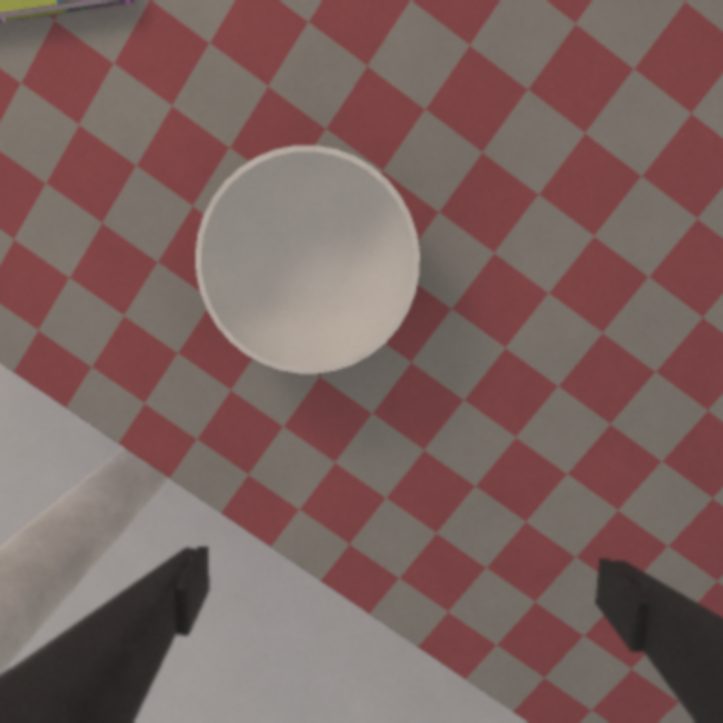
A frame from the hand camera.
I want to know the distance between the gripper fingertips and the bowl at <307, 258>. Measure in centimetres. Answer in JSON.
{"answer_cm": 25.9}
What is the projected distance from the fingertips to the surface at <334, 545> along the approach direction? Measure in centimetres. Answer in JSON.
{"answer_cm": 25.8}
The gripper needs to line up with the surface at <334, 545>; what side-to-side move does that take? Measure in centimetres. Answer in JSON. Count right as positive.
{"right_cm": -2.2}
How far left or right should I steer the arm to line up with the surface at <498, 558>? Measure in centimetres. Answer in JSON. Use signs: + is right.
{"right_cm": 8.7}
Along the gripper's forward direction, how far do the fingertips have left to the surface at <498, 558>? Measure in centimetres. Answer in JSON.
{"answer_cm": 25.6}
